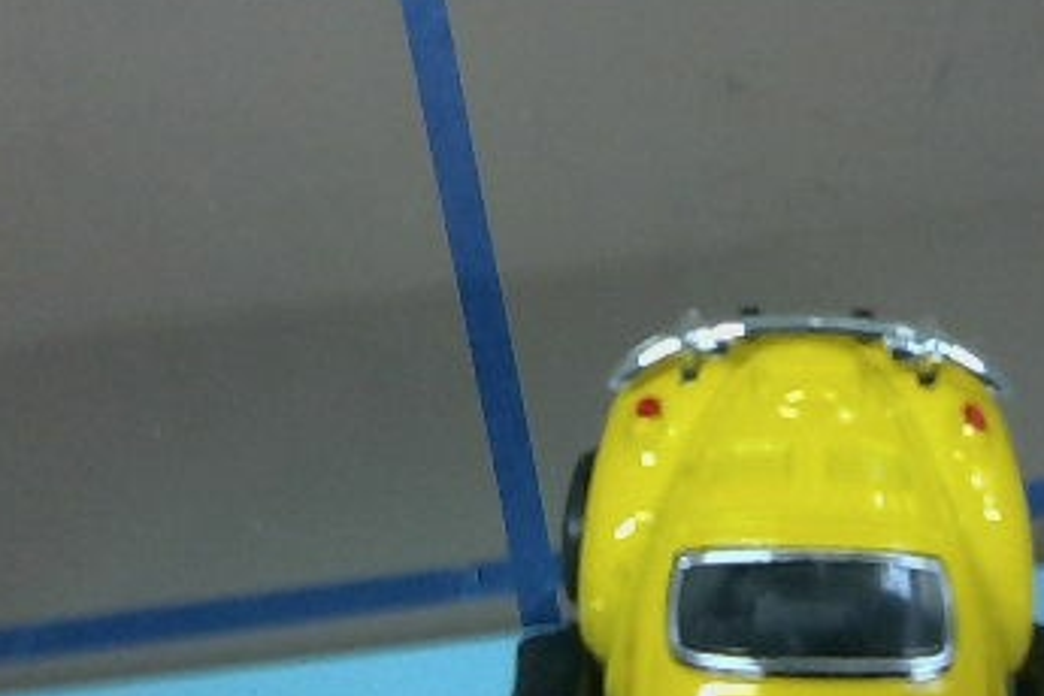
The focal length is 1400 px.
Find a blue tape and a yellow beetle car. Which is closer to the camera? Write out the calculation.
Blue tape: at (446, 585), depth ≈ 34.9 cm
Yellow beetle car: at (797, 515), depth ≈ 13.6 cm
Compare the depths: 13.6 < 34.9
Closer to the camera: yellow beetle car
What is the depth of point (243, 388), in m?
0.34
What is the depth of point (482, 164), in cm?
32.7
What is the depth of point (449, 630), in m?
0.35
